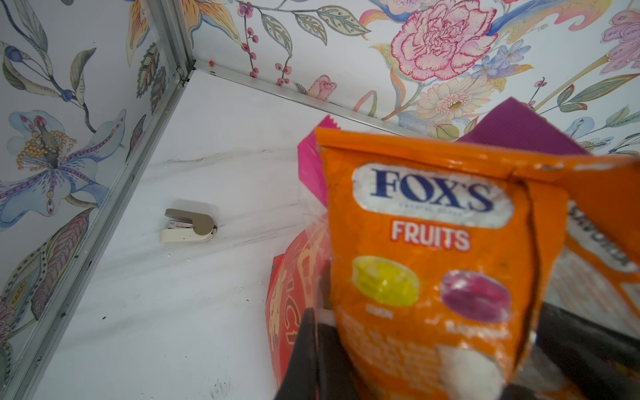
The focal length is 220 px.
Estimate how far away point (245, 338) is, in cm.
28.8
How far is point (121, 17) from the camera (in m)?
0.299
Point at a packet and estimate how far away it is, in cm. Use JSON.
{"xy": [447, 217], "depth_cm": 6.2}
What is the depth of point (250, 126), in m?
0.403
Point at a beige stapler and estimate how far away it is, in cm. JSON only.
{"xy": [192, 227], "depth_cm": 29.7}
